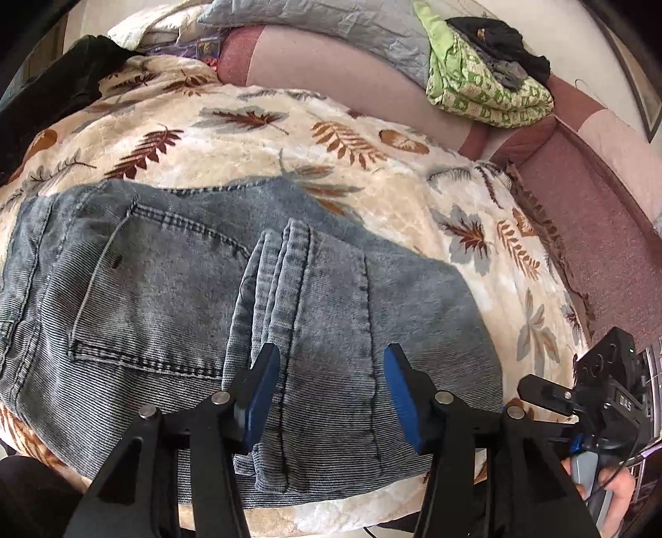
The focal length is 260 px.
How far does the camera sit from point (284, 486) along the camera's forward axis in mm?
91

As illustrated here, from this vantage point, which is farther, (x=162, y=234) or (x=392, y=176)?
(x=392, y=176)

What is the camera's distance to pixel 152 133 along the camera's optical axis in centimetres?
23.5

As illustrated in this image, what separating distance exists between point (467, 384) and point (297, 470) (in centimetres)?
13.6

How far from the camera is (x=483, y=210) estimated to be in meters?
0.41

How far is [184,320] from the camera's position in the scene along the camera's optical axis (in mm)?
125

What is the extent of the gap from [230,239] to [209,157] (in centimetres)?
14.8

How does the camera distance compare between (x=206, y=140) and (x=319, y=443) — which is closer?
(x=319, y=443)

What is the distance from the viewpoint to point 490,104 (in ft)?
1.39

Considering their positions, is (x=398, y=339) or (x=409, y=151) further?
(x=409, y=151)

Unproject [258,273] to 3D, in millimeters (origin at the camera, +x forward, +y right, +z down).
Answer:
(159, -46, -7)

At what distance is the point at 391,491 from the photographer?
0.438ft

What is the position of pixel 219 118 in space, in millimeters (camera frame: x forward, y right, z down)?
(300, -167, -254)

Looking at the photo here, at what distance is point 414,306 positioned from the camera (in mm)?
188

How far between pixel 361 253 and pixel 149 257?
0.506ft

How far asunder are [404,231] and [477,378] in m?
0.18

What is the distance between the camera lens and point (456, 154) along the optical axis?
1.951 ft
